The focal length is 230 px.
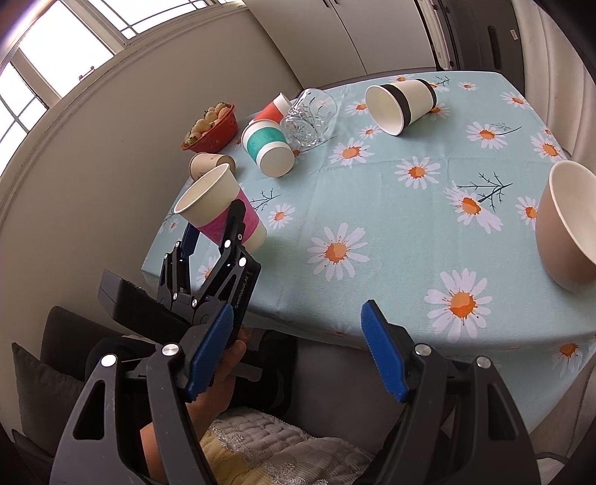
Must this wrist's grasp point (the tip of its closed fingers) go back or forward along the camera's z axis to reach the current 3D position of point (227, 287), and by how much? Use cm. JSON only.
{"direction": "forward", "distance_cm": 5.0}

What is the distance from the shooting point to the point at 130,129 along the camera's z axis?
1.909 ft

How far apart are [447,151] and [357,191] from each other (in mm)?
131

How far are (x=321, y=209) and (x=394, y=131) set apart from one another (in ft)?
0.510

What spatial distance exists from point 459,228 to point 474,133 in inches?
6.28

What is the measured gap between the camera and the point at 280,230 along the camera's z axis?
0.286 m

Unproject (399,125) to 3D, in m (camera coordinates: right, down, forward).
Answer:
(0.137, -0.161, 0.246)

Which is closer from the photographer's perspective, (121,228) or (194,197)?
(194,197)

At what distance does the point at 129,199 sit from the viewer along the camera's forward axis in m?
0.631

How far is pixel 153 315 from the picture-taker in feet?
0.428

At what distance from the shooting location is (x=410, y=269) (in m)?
0.183

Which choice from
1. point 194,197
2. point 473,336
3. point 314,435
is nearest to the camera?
point 473,336

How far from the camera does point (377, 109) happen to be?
0.873 feet

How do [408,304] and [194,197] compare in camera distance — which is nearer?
[408,304]

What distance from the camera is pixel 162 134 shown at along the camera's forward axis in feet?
2.293

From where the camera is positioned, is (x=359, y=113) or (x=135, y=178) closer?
(x=359, y=113)

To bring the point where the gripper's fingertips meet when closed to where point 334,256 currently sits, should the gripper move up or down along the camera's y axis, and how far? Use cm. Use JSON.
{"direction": "up", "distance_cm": 2.8}

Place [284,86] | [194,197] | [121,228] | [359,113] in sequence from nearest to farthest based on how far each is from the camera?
[194,197]
[359,113]
[121,228]
[284,86]

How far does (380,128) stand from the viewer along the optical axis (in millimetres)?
292

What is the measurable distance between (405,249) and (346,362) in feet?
1.499

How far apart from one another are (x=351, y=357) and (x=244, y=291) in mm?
479

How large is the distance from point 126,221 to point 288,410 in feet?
2.610

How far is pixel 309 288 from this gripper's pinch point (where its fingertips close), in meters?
0.097

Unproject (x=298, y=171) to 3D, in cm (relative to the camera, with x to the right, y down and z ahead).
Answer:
(0.4, -11.6, 33.1)

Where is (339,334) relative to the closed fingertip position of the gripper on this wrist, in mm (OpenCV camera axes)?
(42, 46, 77)

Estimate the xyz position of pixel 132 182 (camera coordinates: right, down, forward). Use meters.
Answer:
(-0.572, -0.232, 0.632)

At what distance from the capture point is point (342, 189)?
0.269 metres
